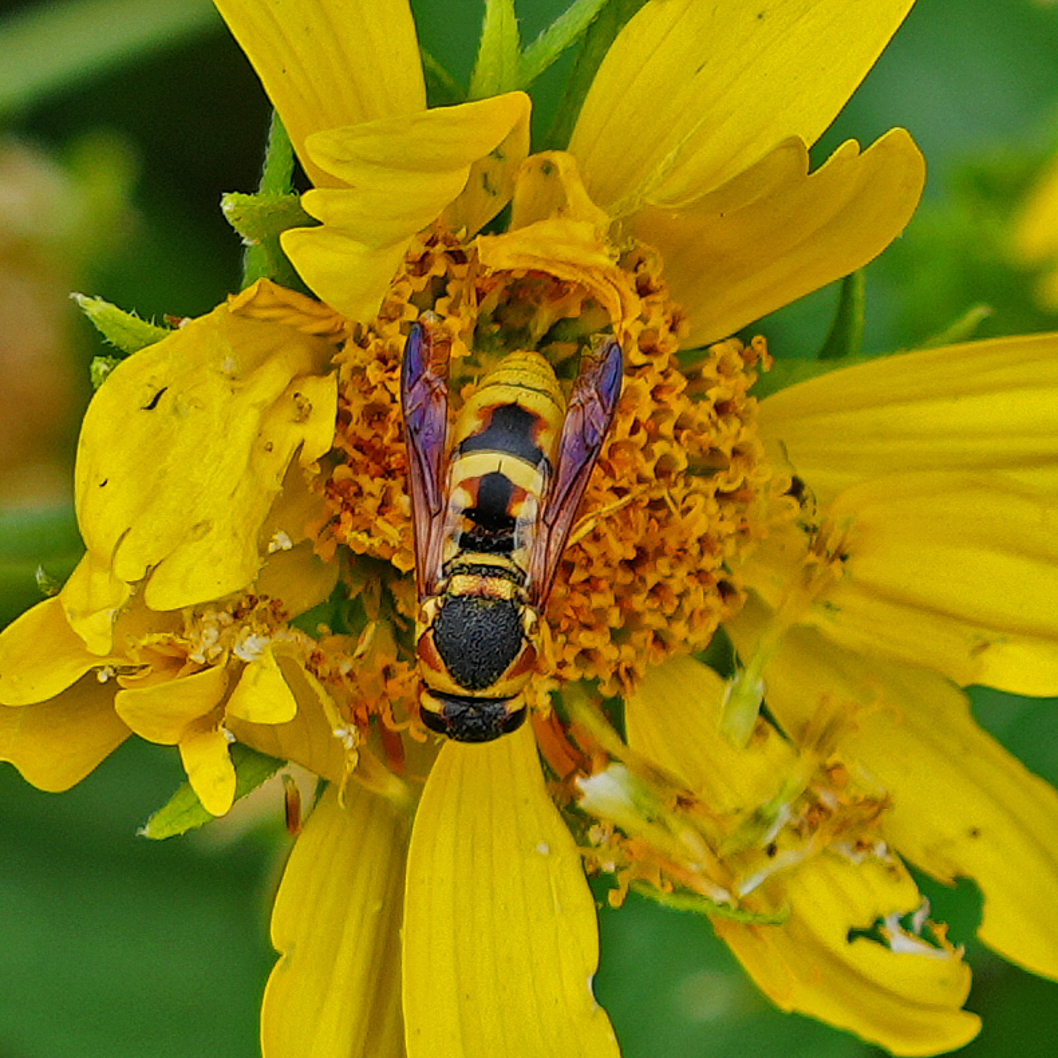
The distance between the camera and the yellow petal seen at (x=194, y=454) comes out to 0.08 m.
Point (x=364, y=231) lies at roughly 0.08 m from the camera.
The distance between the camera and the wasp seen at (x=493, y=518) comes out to 0.09 m.
